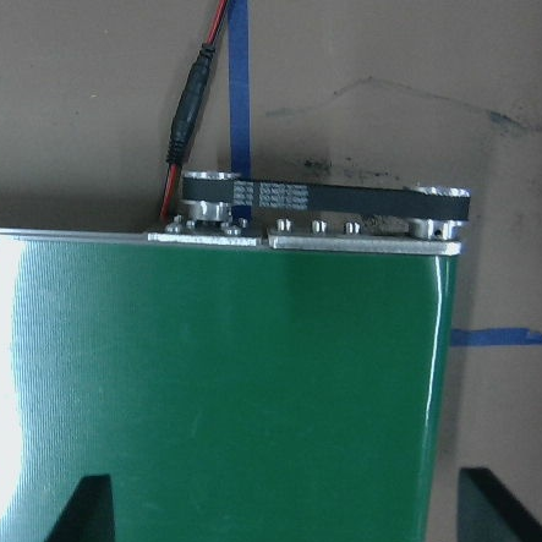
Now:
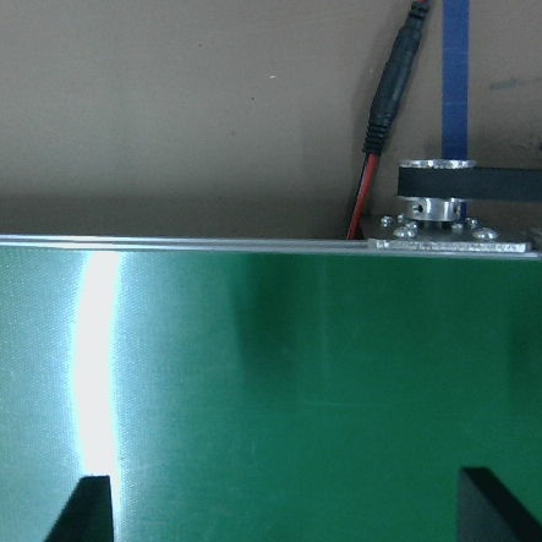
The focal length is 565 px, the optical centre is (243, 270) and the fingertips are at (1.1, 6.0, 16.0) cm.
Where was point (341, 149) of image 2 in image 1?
[151, 160]
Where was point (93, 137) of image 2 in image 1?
out of view
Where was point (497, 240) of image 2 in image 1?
[239, 236]
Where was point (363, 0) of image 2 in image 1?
[166, 39]
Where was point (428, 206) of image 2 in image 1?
[205, 208]
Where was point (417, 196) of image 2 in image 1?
[195, 200]
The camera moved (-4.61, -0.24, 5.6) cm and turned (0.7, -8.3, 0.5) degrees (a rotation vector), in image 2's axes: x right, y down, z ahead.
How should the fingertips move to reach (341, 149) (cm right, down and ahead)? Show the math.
Match in image 1: (151, 160)
Lens distortion: small
Corrected for the turn = (151, 160) rotated by (-0.7, 8.3, -0.5) degrees = (233, 169)
Parallax in x = 233 − 341 = -108 px
Pixels from centre = 233 − 243 = -10 px
Depth = (focal length × move right − pixels from centre × move ahead) ÷ parallax = (565 × (-4.61) − (-10) × 5.6) ÷ (-108) = (-2604.65 − (-56)) ÷ (-108) = -2548.65 ÷ (-108) = 23.6 cm
Right of the camera = (x − centre x) × depth ÷ focal length = (341 − 243) × 23.6 ÷ 565 = 4.1 cm
Down from the camera = (y − centre y) × depth ÷ focal length = (149 − 270) × 23.6 ÷ 565 = -5.1 cm
From the fingertips = (right, down, depth) − fingertips = (4.1, -5.1, 23.6) − (1.1, 6.0, 16.0) = (3.0, -11.1, 7.6) cm
Would the fingertips close on that exact spot? no
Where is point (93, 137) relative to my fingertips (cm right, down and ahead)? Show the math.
Match in image 1: out of view, so can't triangulate
Estimated depth ≈ 24.9 cm
Right of the camera = (x − centre x) × depth ÷ focal length = (93 − 243) × 24.9 ÷ 565 = -6.6 cm
Down from the camera = (y − centre y) × depth ÷ focal length = (137 − 270) × 24.9 ÷ 565 = -5.9 cm
From the fingertips = (right, down, depth) − fingertips = (-6.6, -5.9, 24.9) − (1.1, 6.0, 16.0) = (-7.7, -11.9, 8.9) cm
Would the fingertips close on that exact spot? no
